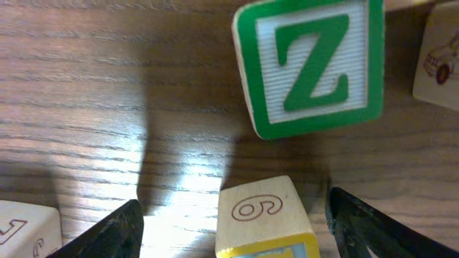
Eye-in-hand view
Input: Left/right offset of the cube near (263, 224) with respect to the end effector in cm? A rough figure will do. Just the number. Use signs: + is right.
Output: 1
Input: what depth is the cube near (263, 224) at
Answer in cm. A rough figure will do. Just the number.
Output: 7
